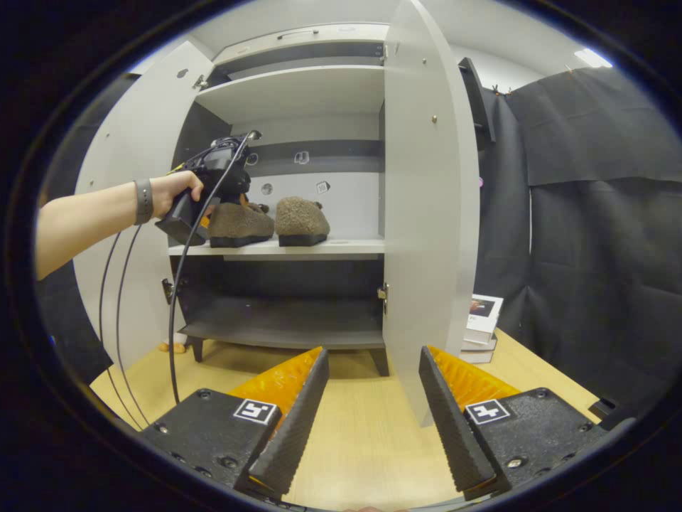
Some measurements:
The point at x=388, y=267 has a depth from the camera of 33.7cm.
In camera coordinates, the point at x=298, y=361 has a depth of 12.6cm.
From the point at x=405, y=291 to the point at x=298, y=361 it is 16.7cm.
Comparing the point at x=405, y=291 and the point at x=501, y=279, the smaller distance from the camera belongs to the point at x=405, y=291.
